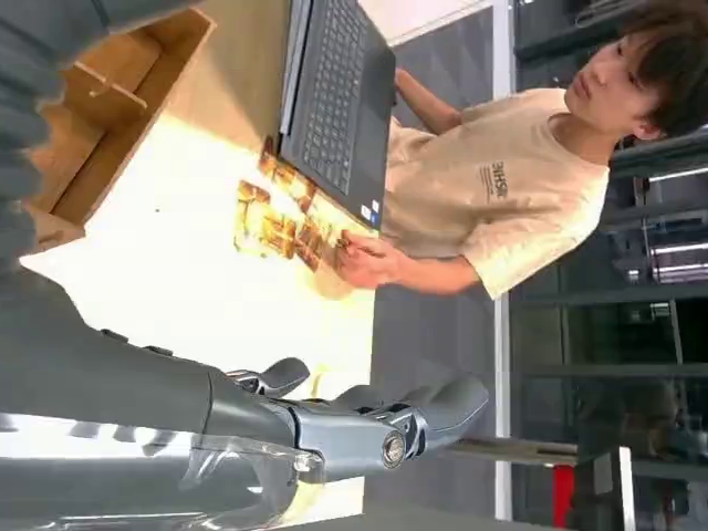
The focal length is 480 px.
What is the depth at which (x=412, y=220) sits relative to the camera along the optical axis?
1.075 metres

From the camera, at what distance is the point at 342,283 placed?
751mm

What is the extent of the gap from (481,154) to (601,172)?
0.758 feet

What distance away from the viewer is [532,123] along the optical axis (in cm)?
95.1

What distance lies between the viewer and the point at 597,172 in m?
0.891

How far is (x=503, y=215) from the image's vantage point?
0.963 m

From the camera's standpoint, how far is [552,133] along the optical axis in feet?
3.023

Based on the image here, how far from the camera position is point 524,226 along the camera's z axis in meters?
0.921

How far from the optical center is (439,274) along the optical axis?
881 millimetres

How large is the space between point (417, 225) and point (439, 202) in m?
0.075

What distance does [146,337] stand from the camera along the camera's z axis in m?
0.445

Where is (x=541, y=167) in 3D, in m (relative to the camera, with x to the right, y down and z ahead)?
(0.366, -0.191, 0.929)

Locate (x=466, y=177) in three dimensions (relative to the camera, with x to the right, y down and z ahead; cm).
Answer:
(23.6, -18.5, 100.4)

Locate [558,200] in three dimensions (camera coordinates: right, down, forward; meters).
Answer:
(0.388, -0.123, 0.904)
